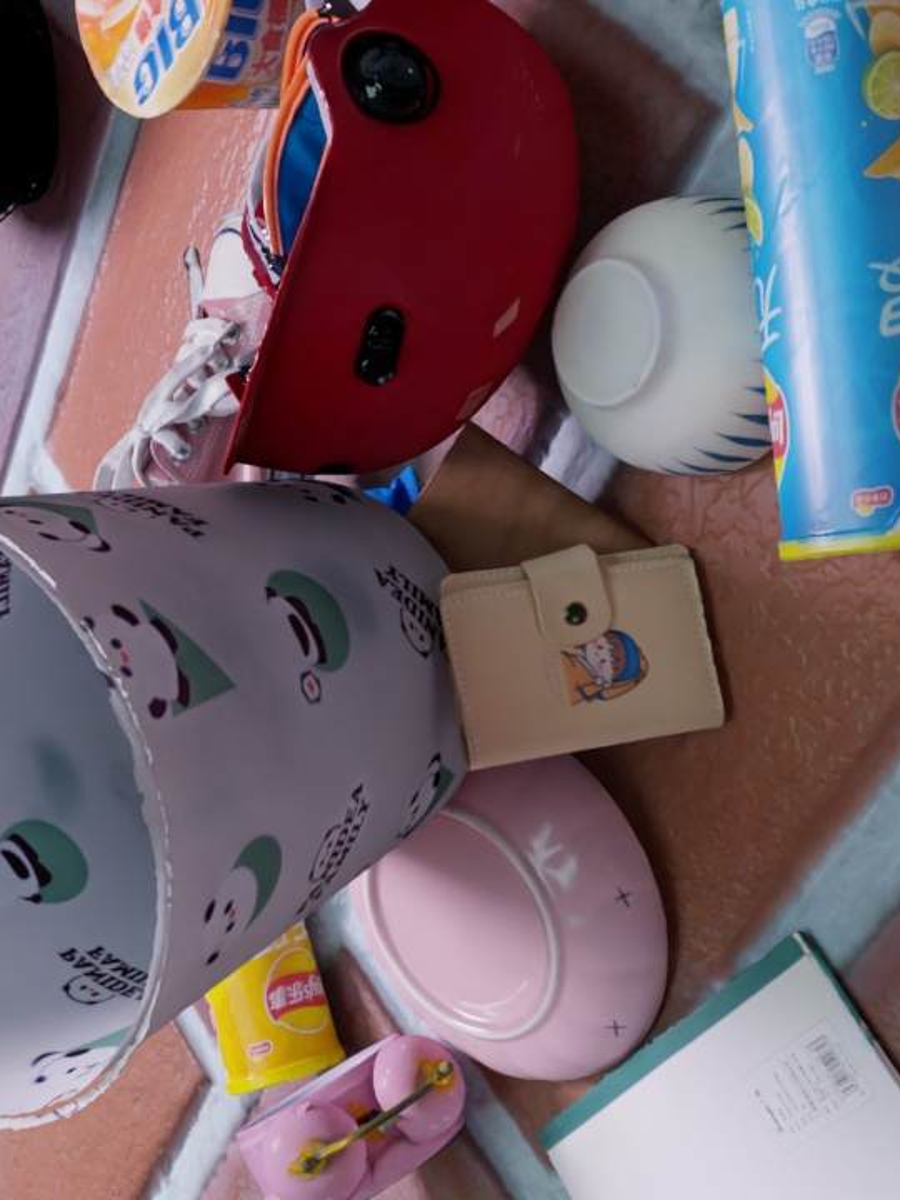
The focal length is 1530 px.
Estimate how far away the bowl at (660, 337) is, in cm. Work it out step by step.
Endpoints: (662, 198), (662, 474)
Actual size: about 11.3 cm
Size in pixels = 474 - 198 = 276 px
Distance = focal length * actual size / size in pixels = 1530 * 11.3 / 276 = 62.6 cm
